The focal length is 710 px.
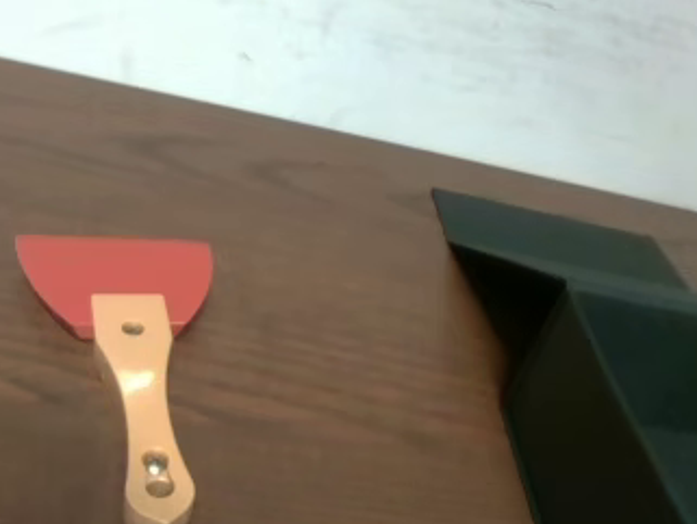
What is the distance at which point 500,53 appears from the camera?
568 mm

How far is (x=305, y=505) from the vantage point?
0.282 metres

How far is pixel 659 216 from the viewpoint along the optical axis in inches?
24.80

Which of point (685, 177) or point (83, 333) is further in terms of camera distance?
point (685, 177)

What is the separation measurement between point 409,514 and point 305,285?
0.516ft

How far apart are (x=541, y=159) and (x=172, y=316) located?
39.7cm

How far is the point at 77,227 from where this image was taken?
0.400 m

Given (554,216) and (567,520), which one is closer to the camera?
(567,520)

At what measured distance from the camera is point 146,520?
244mm

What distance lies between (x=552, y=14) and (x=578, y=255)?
0.615 feet

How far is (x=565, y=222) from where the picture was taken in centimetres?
56.3

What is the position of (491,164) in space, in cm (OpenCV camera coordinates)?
(12.5, -8.4, 62.2)

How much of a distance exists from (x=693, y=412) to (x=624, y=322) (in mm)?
83

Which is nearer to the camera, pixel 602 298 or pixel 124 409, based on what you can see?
pixel 124 409

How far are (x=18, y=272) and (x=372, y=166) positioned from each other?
288 mm

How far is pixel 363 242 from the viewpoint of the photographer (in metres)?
0.466

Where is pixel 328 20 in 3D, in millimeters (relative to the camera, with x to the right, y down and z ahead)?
(-15, -180, 545)

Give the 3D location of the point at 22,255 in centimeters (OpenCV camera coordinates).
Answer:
(-16.0, -0.3, 34.7)

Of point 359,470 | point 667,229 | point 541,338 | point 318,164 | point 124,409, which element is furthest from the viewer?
point 667,229

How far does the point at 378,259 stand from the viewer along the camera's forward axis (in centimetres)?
45.3

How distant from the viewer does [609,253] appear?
1.769 ft

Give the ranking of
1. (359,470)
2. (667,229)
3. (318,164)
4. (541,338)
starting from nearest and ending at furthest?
1. (359,470)
2. (541,338)
3. (318,164)
4. (667,229)

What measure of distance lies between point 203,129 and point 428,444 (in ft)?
1.034
